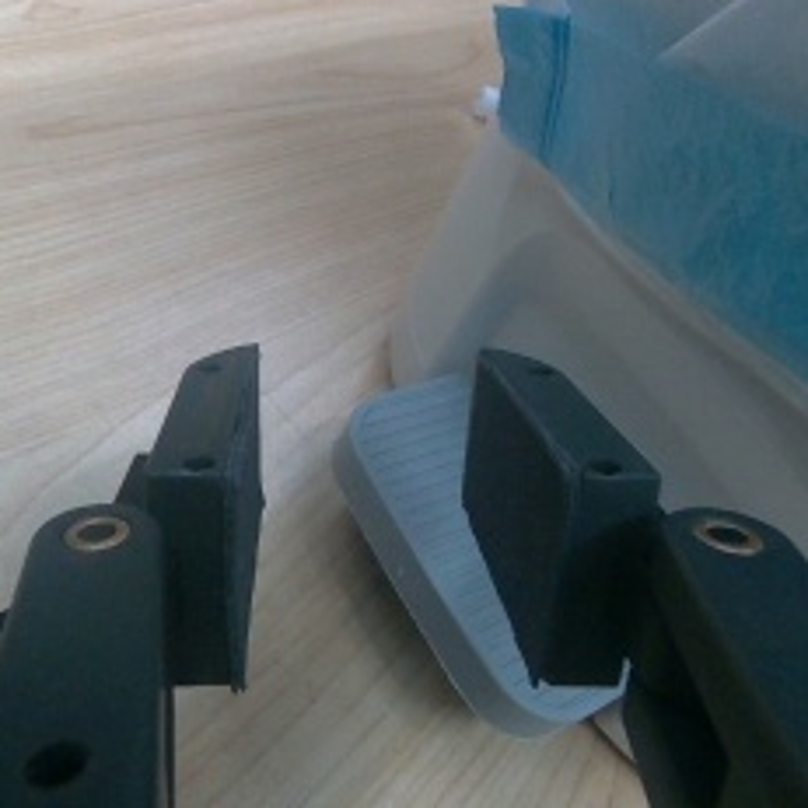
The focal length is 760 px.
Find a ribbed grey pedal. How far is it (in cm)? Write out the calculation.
Position in the image: (404, 445)
Edge pixels: (386, 397), (547, 731)
Apparent span = √((547 - 386)² + (731 - 397)²) = 371 px
True span ≈ 6.4 cm
Depth = focal length · true span / apparent span = 760 · 6.4 / 371 = 13.1 cm
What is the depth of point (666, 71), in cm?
9.4
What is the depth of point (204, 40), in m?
0.27
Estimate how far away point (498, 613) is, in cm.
12.8
